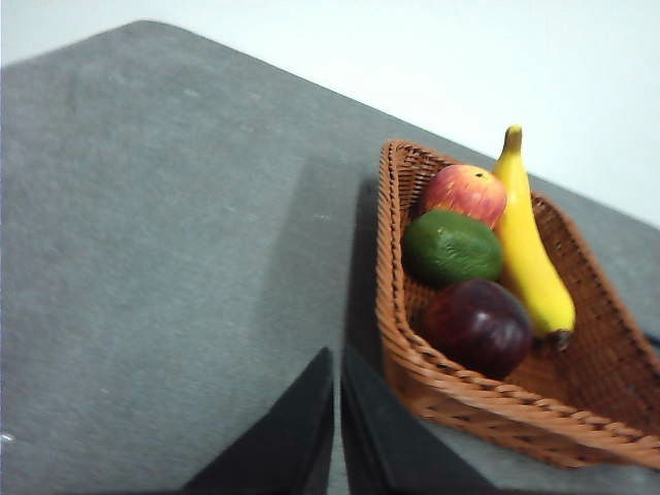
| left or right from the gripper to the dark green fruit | Right |
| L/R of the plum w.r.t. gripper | Right |
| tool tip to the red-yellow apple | 287 mm |
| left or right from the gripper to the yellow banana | Right |
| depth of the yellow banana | 378 mm |
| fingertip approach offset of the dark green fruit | 206 mm |
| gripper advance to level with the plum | 127 mm |
